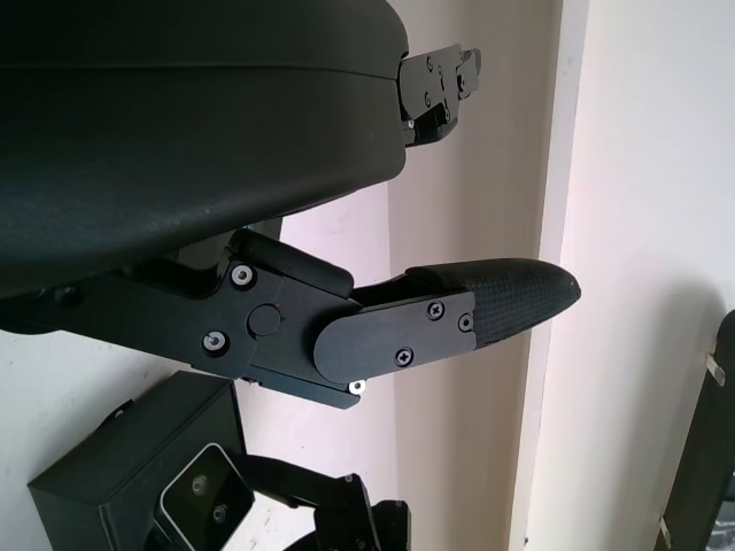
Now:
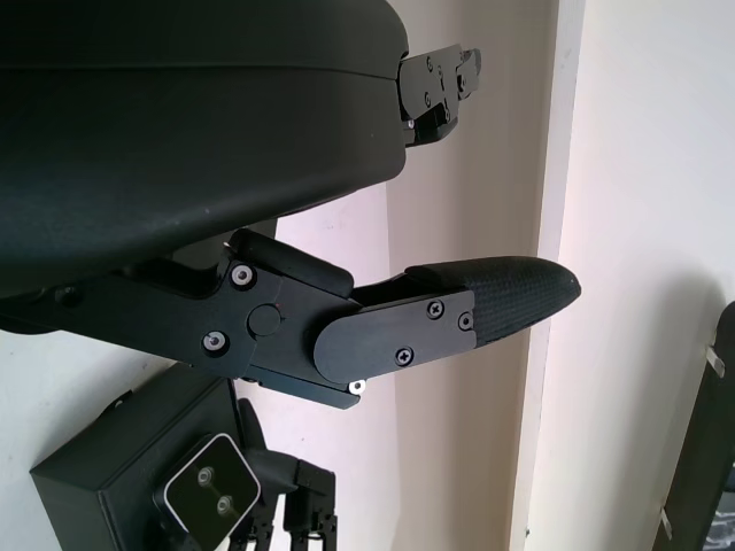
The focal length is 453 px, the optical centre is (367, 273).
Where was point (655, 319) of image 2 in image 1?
[655, 327]
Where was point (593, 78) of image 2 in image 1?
[595, 86]
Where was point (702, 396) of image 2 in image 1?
[701, 404]
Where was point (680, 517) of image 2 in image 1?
[679, 526]
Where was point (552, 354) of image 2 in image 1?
[552, 361]
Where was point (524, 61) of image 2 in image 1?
[526, 68]
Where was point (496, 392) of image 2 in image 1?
[496, 399]
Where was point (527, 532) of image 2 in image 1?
[526, 540]
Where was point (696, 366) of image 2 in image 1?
[696, 374]
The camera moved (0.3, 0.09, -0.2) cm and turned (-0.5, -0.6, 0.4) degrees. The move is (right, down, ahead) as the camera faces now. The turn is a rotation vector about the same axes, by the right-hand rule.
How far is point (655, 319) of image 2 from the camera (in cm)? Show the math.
Match in image 1: (655, 327)
Lens distortion: small
Corrected for the turn = (655, 327) rotated by (0.5, 0.6, -0.4) degrees = (662, 321)
Disparity in x = 662 − 655 = 7 px, too small to triangulate
Estimated depth ≈ 26.7 cm
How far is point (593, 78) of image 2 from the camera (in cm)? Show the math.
Match in image 1: (595, 86)
Lens distortion: small
Corrected for the turn = (595, 86) rotated by (0.5, 0.6, -0.4) degrees = (600, 79)
Disparity in x = 600 − 593 = 7 px, too small to triangulate
Estimated depth ≈ 22.3 cm
